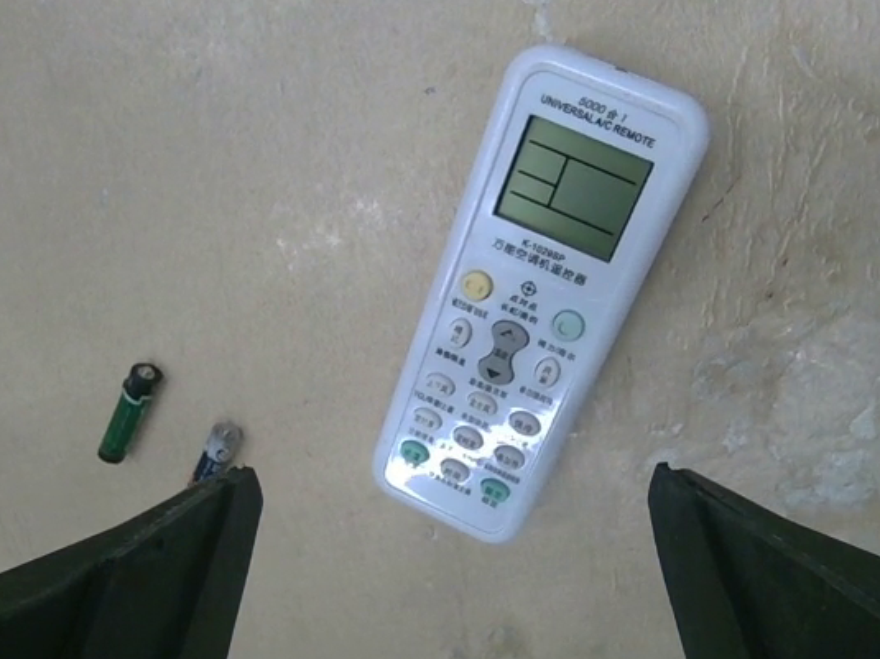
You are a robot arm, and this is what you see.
Quick one: is the white remote control seen at x=543, y=291 under 2 centimeters wide?
no
Next: overall length of the white remote control seen at x=543, y=291.
12.9 centimeters
How far off is the white remote control seen at x=543, y=291 from whoever took this picture?
17.8 centimeters
